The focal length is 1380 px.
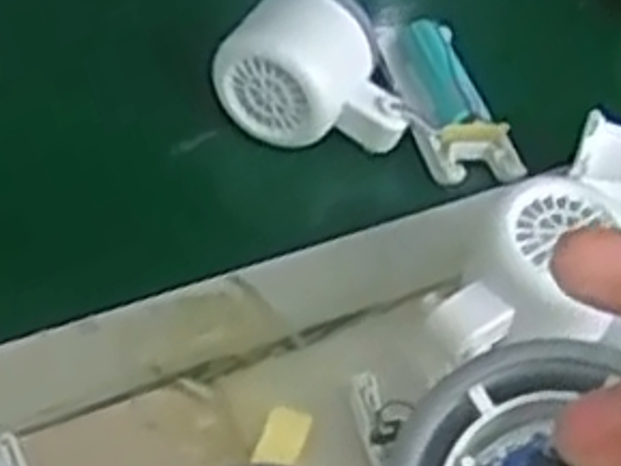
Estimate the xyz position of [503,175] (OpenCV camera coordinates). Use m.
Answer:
(0.085, -0.025, 0.607)

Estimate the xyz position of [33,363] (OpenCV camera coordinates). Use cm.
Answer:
(-10.3, 4.9, 51.6)

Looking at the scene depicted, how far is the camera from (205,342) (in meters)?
0.526

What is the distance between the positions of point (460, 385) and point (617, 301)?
0.102ft

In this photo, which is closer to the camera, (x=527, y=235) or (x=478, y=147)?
(x=527, y=235)

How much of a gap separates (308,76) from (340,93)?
19 mm

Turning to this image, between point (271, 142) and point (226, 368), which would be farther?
point (271, 142)

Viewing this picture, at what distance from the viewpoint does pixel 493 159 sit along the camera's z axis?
1.994ft

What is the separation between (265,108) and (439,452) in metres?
0.375

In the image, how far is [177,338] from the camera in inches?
20.82

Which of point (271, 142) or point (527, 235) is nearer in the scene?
point (527, 235)

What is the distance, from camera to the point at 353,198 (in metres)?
0.623

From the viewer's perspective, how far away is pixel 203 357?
0.520 m

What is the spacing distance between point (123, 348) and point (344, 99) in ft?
0.495

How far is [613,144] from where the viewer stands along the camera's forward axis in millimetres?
587

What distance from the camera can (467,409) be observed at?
239 mm

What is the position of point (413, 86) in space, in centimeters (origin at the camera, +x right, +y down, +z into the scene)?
(4.7, -6.7, 63.4)

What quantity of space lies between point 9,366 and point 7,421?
0.025 metres

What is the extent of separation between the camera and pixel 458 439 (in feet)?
0.781

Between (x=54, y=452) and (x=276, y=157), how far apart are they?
18.4 centimetres

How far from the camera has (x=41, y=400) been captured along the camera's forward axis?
1.659 feet
